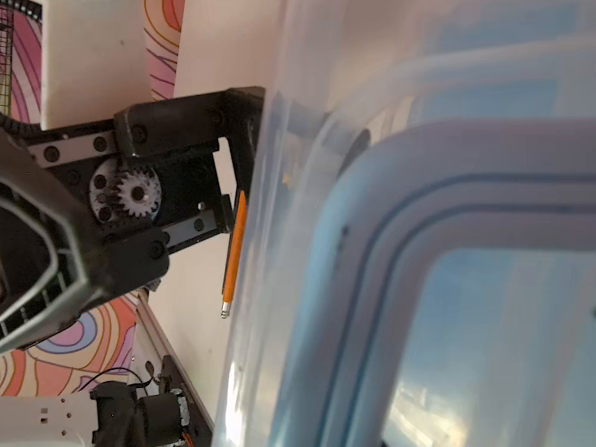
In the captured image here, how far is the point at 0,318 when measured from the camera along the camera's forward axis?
10.4cm

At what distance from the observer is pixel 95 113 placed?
0.161 m

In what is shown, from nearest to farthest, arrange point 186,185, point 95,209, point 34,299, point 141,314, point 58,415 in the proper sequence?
point 34,299 < point 95,209 < point 186,185 < point 58,415 < point 141,314

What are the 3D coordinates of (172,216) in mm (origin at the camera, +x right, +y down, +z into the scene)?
(-61, -3, 183)

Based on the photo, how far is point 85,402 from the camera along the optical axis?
0.457 m

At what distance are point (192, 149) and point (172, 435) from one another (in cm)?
48.2

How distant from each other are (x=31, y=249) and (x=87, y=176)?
1.92 inches

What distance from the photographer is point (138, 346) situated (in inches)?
30.65

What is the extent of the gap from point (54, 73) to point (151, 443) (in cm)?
51.2

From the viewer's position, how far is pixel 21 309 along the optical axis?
0.101 metres

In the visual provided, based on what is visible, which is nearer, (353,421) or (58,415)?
(353,421)

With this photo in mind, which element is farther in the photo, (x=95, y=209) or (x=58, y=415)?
(x=58, y=415)

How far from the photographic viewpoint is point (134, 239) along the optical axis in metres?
0.155

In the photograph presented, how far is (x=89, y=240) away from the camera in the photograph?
0.076 meters

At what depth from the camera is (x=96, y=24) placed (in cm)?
14.4

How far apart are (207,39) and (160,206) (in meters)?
0.480

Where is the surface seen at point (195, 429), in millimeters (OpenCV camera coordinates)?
(-141, 262, 536)

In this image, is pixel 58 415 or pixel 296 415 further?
pixel 58 415

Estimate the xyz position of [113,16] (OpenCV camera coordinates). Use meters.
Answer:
(-0.075, -0.079, 0.148)

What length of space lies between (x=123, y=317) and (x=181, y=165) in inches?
28.39

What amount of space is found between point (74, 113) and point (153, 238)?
60mm

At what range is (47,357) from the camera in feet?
2.398

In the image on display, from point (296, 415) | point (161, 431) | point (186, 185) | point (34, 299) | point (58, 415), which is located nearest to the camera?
point (296, 415)
